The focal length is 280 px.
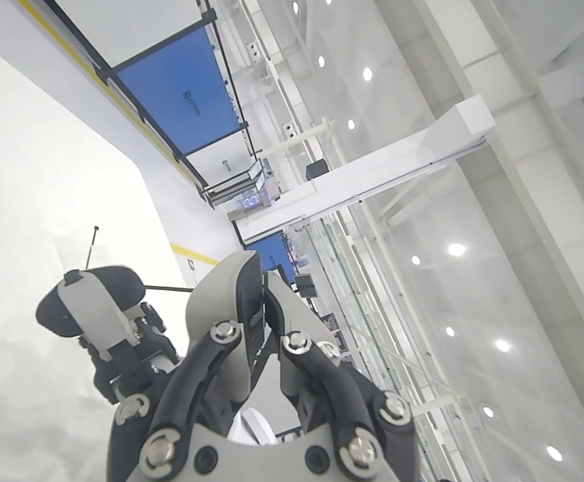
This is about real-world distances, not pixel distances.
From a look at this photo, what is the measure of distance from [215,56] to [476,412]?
608.2 centimetres

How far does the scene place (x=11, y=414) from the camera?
17.5 centimetres

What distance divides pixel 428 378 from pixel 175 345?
5.774m

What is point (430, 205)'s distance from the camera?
4245mm

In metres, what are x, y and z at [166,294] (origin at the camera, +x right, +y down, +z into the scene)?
(-0.262, 0.112, 0.511)

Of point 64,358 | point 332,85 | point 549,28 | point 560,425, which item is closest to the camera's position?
point 64,358

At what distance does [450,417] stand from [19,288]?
20.453 feet

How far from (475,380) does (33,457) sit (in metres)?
5.509

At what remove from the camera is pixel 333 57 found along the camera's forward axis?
198.85 inches

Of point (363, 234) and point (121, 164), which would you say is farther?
point (363, 234)

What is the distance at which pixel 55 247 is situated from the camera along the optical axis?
302 mm

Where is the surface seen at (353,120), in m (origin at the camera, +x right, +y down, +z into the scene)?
(1.049, -2.075, 5.063)

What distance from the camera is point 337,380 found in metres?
0.073

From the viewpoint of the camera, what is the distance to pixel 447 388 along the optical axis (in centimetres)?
455.5

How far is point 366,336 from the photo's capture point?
18.374ft

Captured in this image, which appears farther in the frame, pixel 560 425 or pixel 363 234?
pixel 363 234

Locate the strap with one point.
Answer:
(165, 287)

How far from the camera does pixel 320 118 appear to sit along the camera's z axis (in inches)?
223.91
